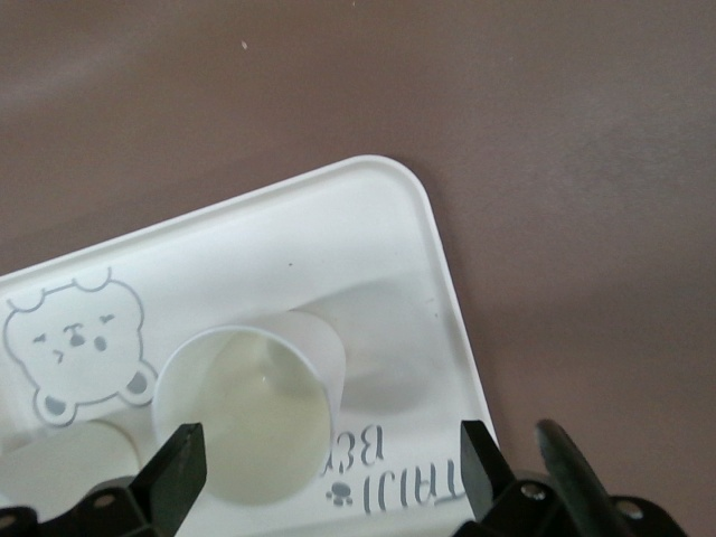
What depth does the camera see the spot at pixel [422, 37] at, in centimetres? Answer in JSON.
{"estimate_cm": 22.9}
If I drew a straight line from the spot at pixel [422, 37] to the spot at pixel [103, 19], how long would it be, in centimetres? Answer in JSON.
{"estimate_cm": 18.9}
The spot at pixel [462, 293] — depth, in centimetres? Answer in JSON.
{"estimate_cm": 23.9}
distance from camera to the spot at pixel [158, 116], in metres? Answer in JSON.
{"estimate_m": 0.256}
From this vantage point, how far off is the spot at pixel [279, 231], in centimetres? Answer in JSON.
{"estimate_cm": 24.9}
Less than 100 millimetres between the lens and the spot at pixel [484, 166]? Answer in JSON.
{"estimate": false}
